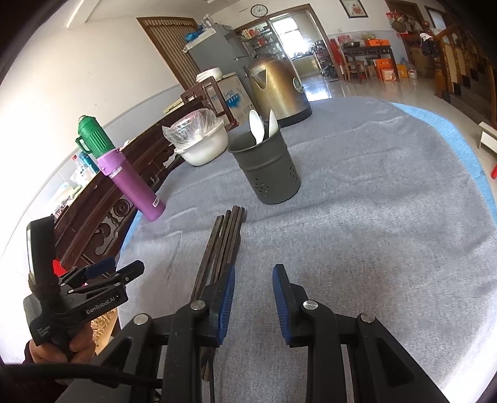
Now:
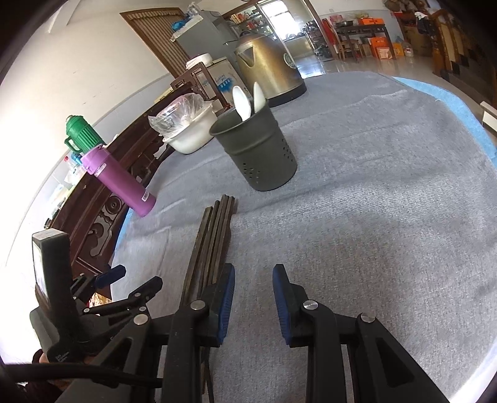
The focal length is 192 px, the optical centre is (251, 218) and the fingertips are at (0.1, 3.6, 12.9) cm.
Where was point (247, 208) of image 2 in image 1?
[255, 218]
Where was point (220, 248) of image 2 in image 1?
[230, 251]
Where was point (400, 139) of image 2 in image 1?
[392, 163]
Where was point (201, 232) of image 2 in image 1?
[213, 237]
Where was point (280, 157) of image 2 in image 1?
[287, 176]
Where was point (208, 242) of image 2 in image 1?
[220, 246]
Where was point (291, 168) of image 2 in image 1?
[295, 185]
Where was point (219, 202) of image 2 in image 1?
[230, 212]
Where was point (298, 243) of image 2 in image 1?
[299, 248]
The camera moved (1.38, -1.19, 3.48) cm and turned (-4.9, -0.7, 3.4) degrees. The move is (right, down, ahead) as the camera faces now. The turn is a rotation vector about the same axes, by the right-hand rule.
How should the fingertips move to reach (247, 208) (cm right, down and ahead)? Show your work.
Match in image 1: (255, 218)
Lens distortion: small
Corrected for the turn = (255, 218) rotated by (4.9, 0.7, -3.4) degrees = (257, 201)
Shift in x = 257 - 247 = 10 px
Pixels from centre = 257 - 251 = 6 px
Depth = (focal length * move right - pixels from centre * move ahead) / shift = (192 * 1.38 - 6 * 3.48) / 10 = (264.96 - 20.88) / 10 = 244.08 / 10 = 24.4 cm
Right of the camera = (x - centre x) * depth / focal length = (247 - 251) * 24.4 / 192 = -0.5 cm
Down from the camera = (y - centre y) * depth / focal length = (208 - 218) * 24.4 / 192 = -1.3 cm
From the fingertips = (right, down, depth) - fingertips = (-0.5, -1.3, 24.4) - (0.1, 3.6, 12.9) = (-0.6, -4.9, 11.5) cm
Between the fingers? no
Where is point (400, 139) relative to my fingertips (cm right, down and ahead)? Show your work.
Match in image 1: (392, 163)
Lens distortion: too large to triangulate
Estimated depth: about 18.0 cm
Right of the camera: about 19.9 cm
Down from the camera: about -10.5 cm
From the fingertips = (right, down, depth) - fingertips = (19.9, -10.5, 18.0) - (0.1, 3.6, 12.9) = (19.8, -14.1, 5.1) cm
Between the fingers? no
